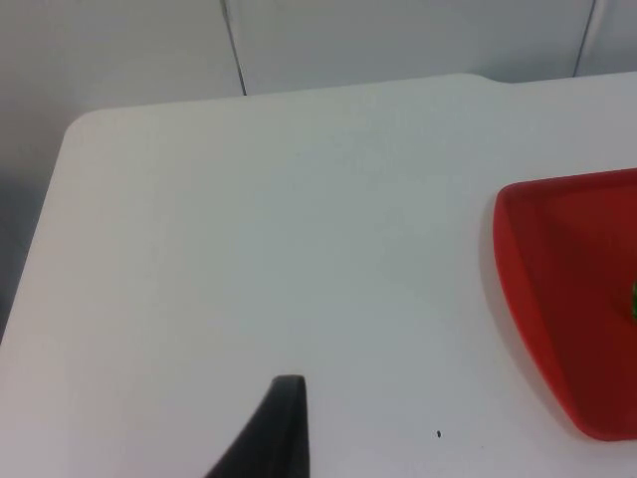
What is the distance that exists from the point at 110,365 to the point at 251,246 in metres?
0.166

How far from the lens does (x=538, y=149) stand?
0.643 metres

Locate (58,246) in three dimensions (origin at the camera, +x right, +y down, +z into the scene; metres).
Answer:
(-0.264, -0.003, 0.615)

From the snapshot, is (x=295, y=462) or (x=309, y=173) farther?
(x=309, y=173)

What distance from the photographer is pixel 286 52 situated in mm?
694

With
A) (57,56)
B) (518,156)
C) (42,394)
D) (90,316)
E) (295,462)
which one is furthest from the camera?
(57,56)

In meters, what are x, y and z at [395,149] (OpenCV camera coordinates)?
(0.079, -0.108, 0.660)

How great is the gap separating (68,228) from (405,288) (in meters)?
0.349

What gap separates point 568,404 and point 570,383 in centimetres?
1.9

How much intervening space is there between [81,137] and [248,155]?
20.5 centimetres

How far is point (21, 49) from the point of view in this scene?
0.672 meters

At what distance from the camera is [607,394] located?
18.58 inches

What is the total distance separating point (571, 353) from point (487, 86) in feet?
1.144

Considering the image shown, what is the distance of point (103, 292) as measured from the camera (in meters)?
0.576

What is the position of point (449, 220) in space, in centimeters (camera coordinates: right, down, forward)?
(12.3, -2.8, 59.4)

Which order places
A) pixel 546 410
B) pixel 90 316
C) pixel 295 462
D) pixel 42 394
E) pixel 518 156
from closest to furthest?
pixel 295 462, pixel 546 410, pixel 42 394, pixel 90 316, pixel 518 156

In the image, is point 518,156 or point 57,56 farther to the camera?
point 57,56

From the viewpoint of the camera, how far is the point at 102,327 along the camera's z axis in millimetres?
552

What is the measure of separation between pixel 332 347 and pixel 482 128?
0.309 m

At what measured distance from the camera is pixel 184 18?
653 millimetres

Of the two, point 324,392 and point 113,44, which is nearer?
point 324,392

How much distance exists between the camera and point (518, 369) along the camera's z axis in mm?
495

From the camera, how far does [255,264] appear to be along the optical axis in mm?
581
